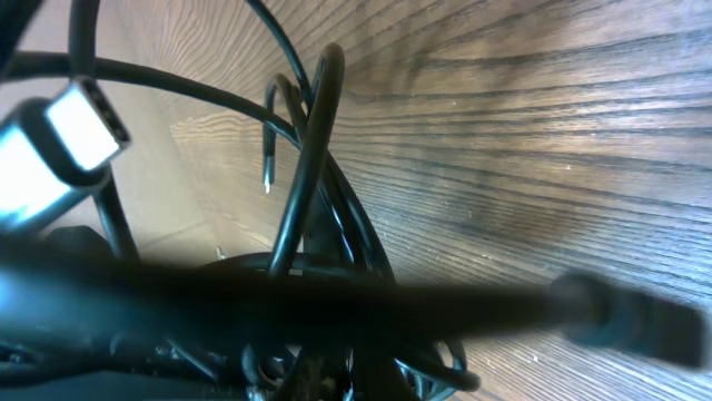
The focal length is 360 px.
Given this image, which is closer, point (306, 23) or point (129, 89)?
point (306, 23)

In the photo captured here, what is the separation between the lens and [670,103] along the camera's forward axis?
8.6cm

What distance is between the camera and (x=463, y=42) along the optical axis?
0.409 feet

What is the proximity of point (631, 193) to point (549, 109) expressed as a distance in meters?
0.033

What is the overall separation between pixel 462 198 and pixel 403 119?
0.045 metres

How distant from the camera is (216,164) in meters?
0.520

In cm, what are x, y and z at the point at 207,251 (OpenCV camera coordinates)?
(-33.8, 12.2, 83.6)

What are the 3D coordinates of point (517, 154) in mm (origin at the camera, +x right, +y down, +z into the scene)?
(57, -15, 125)

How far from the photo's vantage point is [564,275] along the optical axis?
12.9cm

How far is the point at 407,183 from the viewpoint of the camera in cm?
18.1

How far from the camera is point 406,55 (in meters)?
0.148

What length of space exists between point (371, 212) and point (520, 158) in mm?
109

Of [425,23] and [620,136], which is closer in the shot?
[620,136]

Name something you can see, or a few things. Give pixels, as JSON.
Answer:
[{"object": "plug", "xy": [70, 131]}]

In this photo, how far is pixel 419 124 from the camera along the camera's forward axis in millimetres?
158

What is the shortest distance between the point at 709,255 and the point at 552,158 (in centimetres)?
4.5

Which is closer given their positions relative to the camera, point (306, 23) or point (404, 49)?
point (404, 49)

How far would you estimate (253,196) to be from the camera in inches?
16.95
